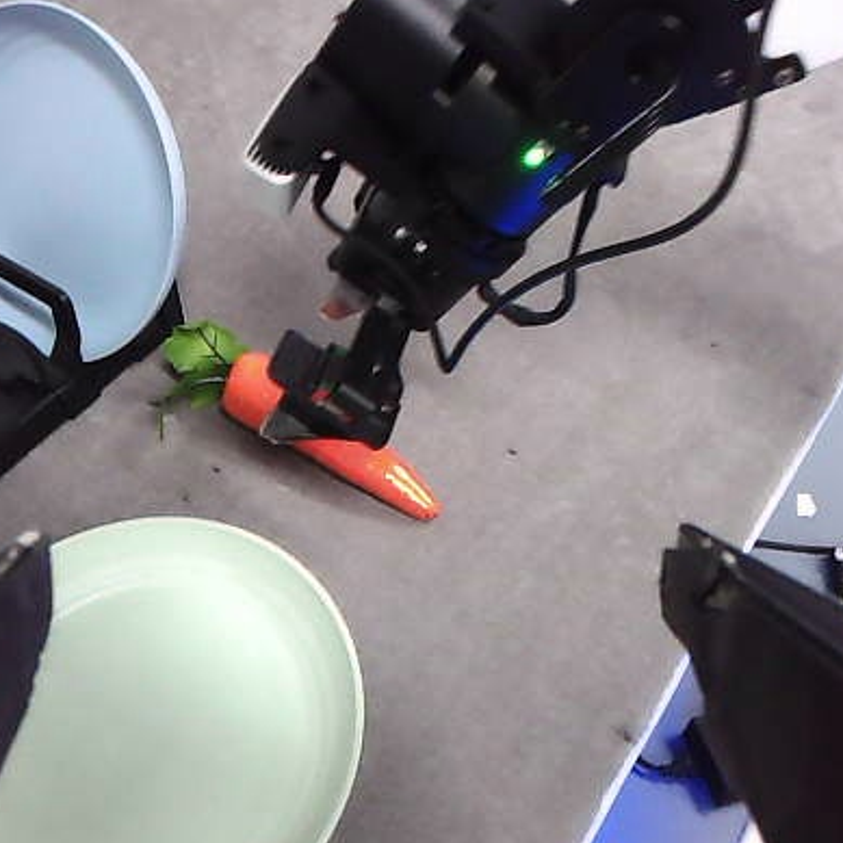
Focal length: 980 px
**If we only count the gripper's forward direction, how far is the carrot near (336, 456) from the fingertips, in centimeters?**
Approximately 36.3 centimeters.

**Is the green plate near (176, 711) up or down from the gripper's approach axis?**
Down.

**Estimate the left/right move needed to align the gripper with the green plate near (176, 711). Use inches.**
Left by 3.4 inches.

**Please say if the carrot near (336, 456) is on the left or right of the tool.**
Left.

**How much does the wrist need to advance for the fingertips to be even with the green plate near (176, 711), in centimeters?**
Approximately 25.4 centimeters.

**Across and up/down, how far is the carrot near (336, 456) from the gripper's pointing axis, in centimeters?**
Left by 1.4 centimeters, down by 16.1 centimeters.

